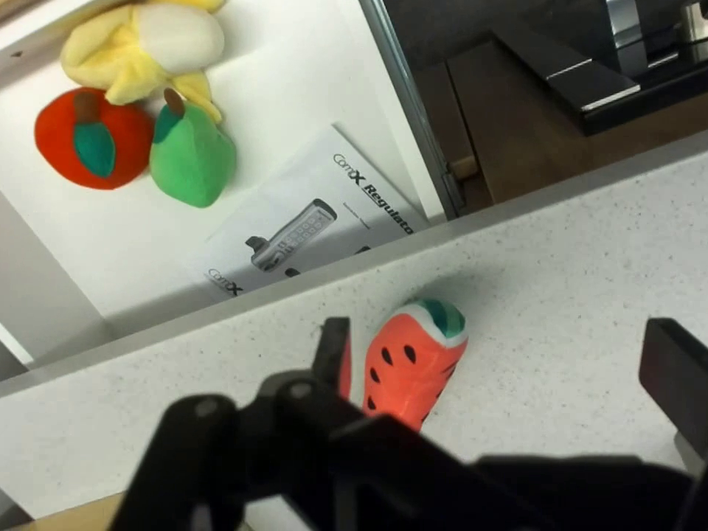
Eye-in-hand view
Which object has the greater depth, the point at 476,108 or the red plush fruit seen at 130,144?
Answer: the point at 476,108
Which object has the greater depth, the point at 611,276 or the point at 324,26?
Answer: the point at 324,26
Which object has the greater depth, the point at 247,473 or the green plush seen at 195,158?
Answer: the green plush seen at 195,158
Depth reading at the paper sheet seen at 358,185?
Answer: 0.476 metres
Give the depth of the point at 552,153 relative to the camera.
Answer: 0.407 metres
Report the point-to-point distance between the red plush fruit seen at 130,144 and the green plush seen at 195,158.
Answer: 0.054 metres
